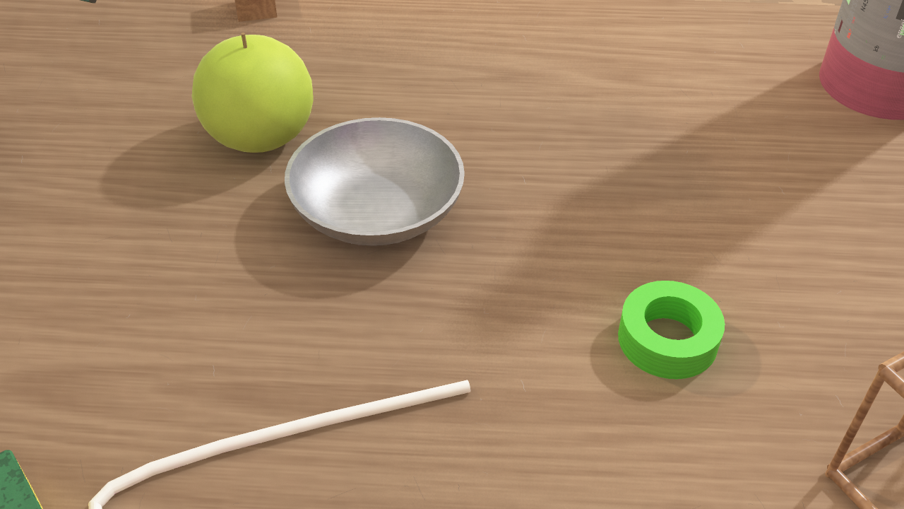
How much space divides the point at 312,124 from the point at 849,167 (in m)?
0.37

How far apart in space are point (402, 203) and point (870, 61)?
0.34m

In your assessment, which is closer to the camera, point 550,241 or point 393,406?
point 393,406

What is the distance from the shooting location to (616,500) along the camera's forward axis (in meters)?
0.48

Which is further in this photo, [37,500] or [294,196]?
[294,196]

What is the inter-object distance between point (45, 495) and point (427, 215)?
271mm

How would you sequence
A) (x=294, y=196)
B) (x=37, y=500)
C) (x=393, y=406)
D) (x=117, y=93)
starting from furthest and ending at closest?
(x=117, y=93), (x=294, y=196), (x=393, y=406), (x=37, y=500)

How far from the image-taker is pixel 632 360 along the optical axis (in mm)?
542

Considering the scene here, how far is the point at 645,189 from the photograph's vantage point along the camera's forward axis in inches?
25.39

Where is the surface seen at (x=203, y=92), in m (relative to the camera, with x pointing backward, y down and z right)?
(-0.625, -0.104, -0.159)

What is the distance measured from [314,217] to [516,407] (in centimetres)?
18.1

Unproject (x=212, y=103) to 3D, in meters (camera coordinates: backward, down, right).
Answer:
(-0.622, -0.096, -0.153)

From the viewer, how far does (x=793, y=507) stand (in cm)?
48.1

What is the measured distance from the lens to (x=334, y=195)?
24.91 inches

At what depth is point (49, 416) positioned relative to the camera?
1.691ft

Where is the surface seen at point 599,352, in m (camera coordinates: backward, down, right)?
(-0.548, 0.055, 0.083)

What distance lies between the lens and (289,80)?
24.72 inches

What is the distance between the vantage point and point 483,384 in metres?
0.53

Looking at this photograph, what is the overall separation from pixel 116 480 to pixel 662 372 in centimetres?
28.9

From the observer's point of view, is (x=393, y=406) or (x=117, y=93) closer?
(x=393, y=406)

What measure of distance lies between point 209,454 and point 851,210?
427 millimetres

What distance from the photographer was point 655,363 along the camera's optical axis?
1.739 feet

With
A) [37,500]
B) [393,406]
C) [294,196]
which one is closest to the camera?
[37,500]
